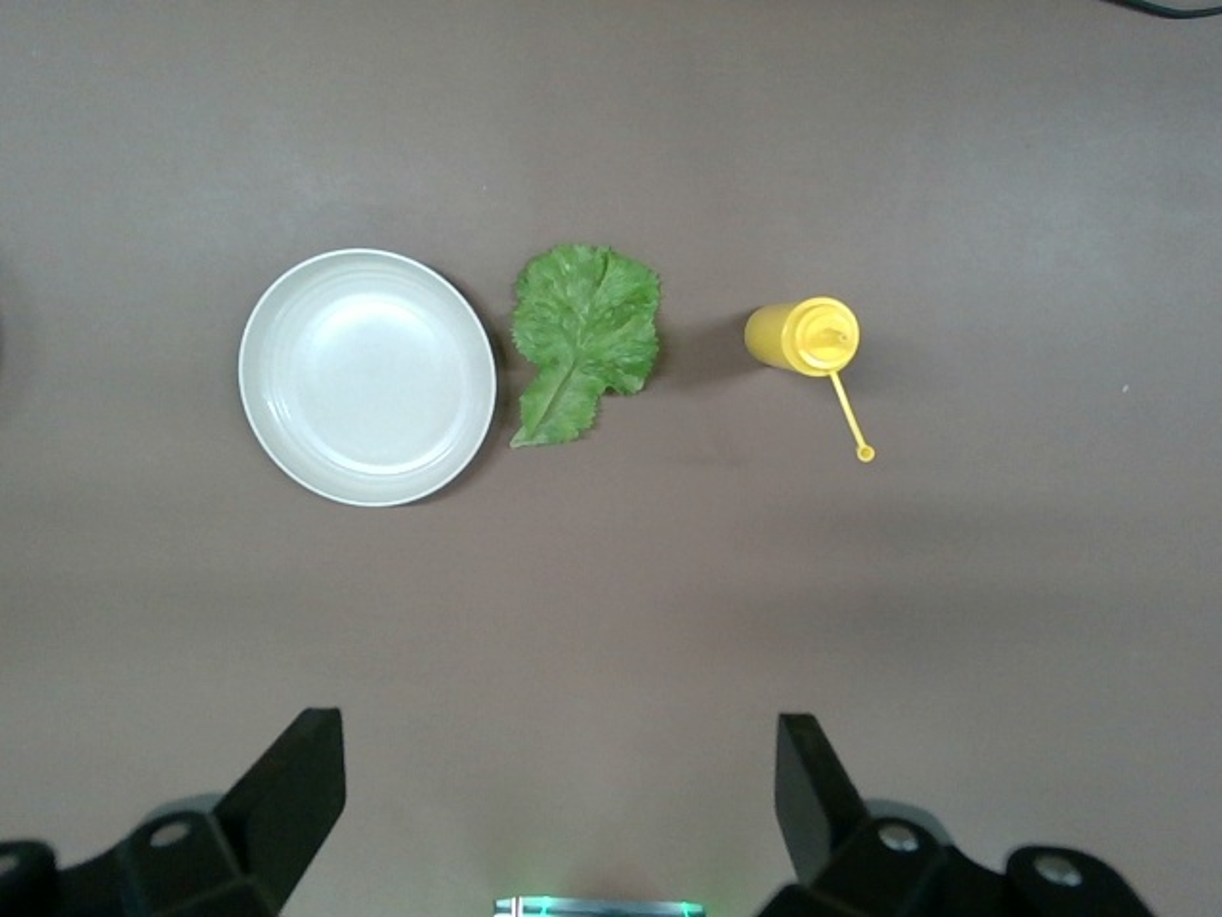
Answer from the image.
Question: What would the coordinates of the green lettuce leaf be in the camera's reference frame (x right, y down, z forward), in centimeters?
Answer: (-2.2, -12.2, 56.2)

